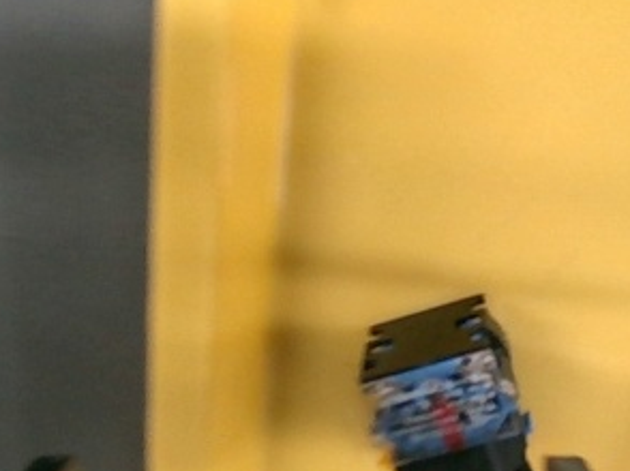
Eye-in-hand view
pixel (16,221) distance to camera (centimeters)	22.9
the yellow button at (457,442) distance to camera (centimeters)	20.1
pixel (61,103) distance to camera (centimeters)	21.5
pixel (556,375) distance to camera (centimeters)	22.5
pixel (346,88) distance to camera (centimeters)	20.2
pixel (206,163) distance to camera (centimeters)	18.5
